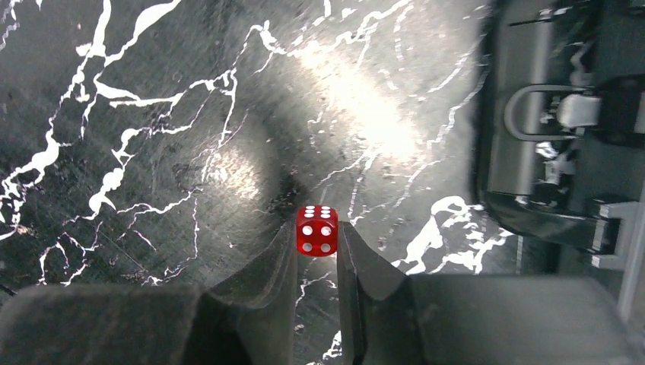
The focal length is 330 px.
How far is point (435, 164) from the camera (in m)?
0.196
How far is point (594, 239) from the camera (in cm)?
16.8
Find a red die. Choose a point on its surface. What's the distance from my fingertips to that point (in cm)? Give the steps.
Where the fingertips would meet: at (318, 228), depth: about 14.9 cm
Red die: at (316, 220), depth: about 13.6 cm
Forward = object depth - fingertip depth = 13.6 - 14.9 = -1.3 cm
Right of the fingertips: about -0.1 cm
Down from the fingertips: about -0.5 cm
Straight-line distance = sqrt(forward^2 + right^2 + down^2) = sqrt((-1.3)^2 + (-0.1)^2 + (-0.5)^2) = 1.4 cm
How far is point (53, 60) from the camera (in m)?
0.161
